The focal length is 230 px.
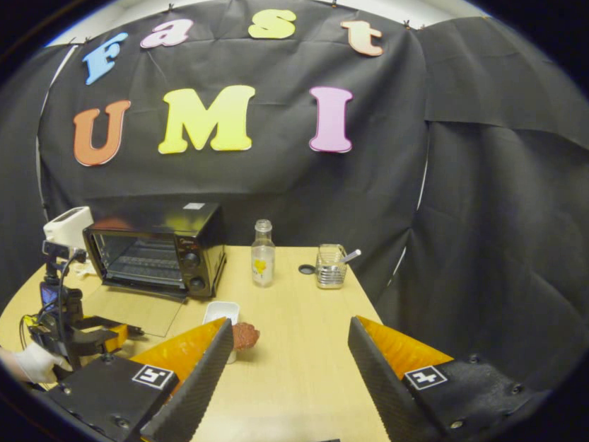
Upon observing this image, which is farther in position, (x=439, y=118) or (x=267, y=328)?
(x=439, y=118)

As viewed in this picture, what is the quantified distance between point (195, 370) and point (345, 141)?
33.57 inches

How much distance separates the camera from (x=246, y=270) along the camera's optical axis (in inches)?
24.13

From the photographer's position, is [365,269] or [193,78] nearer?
[193,78]

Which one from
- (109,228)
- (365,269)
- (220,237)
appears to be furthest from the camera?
(365,269)

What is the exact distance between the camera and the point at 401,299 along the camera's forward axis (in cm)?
91.5

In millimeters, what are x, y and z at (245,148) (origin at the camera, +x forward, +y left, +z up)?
(771, 177, 302)

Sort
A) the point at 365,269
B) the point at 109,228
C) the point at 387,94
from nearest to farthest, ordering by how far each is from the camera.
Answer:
the point at 109,228
the point at 387,94
the point at 365,269

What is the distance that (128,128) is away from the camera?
0.636 m

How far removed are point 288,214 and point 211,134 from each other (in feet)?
1.497

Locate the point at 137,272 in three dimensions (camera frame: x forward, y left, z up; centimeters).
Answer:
(47.2, 40.9, -14.6)

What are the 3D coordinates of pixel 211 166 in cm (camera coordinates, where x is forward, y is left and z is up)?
(77.8, 30.3, 23.3)

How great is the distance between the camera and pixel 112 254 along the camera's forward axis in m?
0.460

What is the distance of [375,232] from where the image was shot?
914mm

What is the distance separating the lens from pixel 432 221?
30.42 inches

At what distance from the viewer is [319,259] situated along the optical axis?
586 millimetres

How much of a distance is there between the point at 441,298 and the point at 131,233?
3.296 ft

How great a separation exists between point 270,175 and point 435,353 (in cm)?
79.4

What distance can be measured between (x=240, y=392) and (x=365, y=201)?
0.818 meters

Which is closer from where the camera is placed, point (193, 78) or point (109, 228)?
point (109, 228)

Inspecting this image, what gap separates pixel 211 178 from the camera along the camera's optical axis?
2.596 feet

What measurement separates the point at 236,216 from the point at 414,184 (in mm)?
738

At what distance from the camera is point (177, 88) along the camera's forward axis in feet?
2.115
